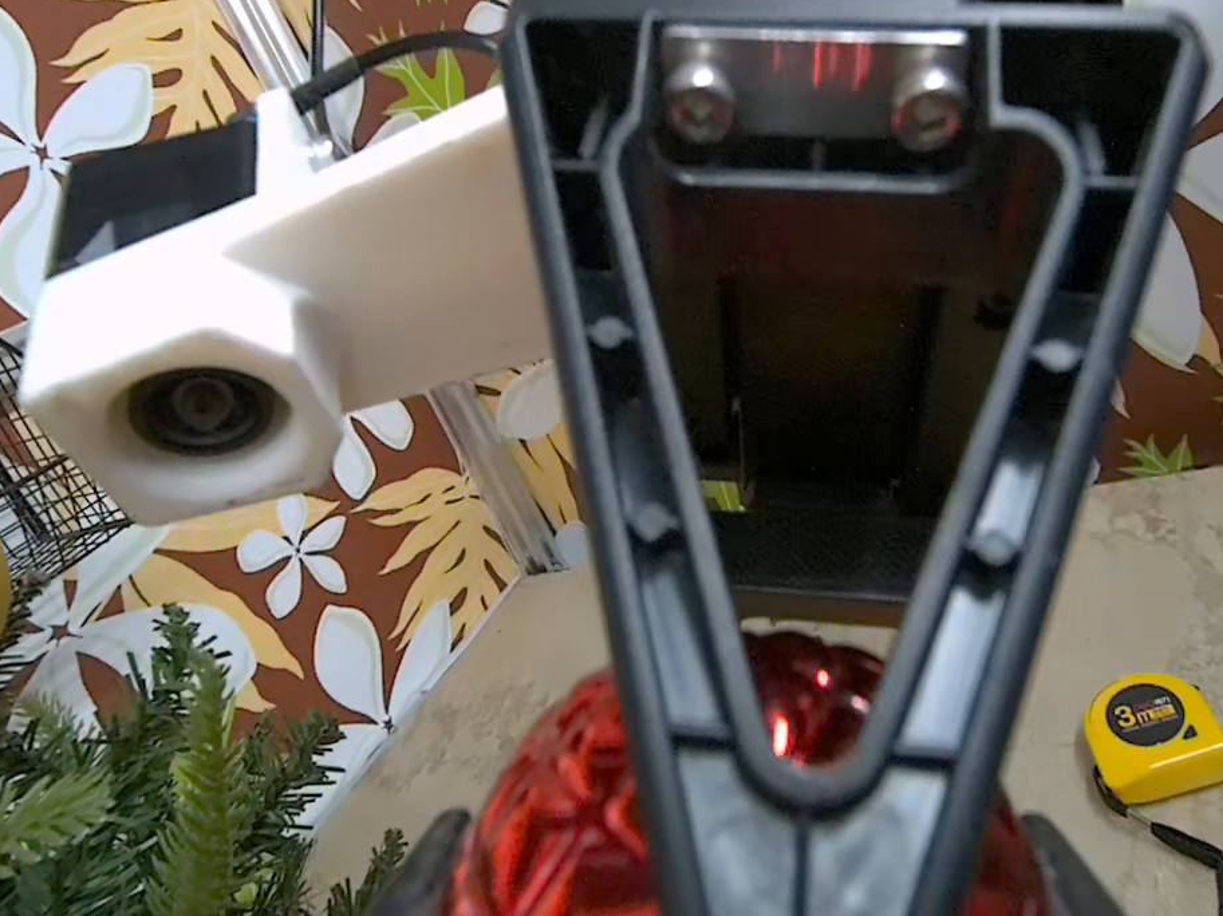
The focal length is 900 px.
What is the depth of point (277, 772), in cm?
25.7
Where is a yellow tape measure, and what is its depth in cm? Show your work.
Position in the image: (1163, 751)
Edges: (1093, 757), (1214, 716)
Span in pixels = sqrt((1214 - 1093)^2 + (757 - 716)^2) = 128 px
Actual span ≈ 5.6 cm
Depth = focal length * actual span / span in pixels = 900 * 5.6 / 128 = 39.4 cm
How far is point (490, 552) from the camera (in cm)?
93.8
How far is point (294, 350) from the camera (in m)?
0.119
